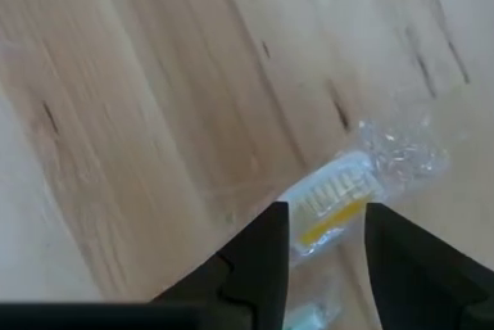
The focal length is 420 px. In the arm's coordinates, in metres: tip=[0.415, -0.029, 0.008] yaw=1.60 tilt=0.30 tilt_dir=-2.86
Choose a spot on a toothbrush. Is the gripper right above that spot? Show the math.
Toothbrush: pixel (341, 188)
Where the gripper would land: (327, 207)
Offset right in the picture ≈ 0.005 m
Offset up in the picture ≈ 0.005 m
Picture right, in the arm's axes = (cos(yaw), sin(yaw)) = (cos(1.60), sin(1.60)) = (-0.029, 1.000)
Picture up, in the arm's axes = (-sin(yaw), cos(yaw)) = (-1.000, -0.029)
Move = offset right · picture right + offset up · picture up = 0.005 · (-0.029, 1.000) + 0.005 · (-1.000, -0.029) = (-0.005, 0.005) m
Goal = tip + move = (0.415, -0.029) + (-0.005, 0.005) = (0.410, -0.024) m
Length of the move = √((-0.005)² + 0.005²) = 0.007 m
Lined up (within 0.02 m)? 0.007 < 0.02, so yes
